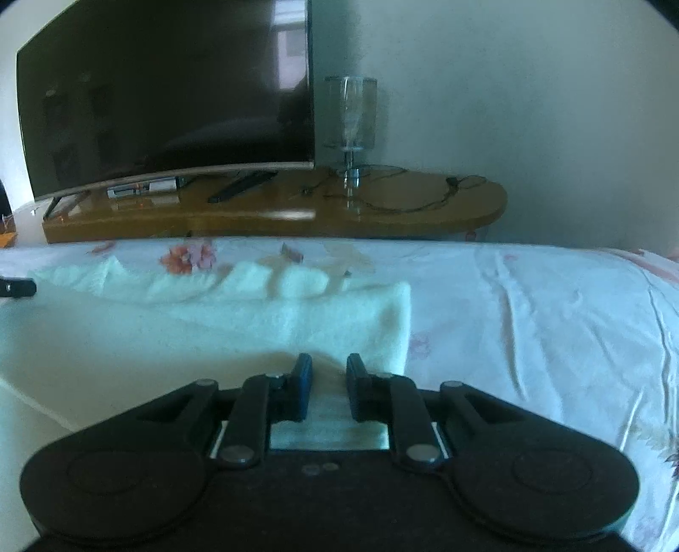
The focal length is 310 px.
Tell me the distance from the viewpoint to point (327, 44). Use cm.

Approx. 70.0 cm

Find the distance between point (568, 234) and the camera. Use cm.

Approx. 85.5 cm

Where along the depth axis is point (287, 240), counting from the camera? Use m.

Approx. 0.308 m

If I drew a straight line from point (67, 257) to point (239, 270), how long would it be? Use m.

Approx. 0.267 m

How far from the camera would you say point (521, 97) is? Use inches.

Approx. 26.6 in

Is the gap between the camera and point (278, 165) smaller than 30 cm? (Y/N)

N

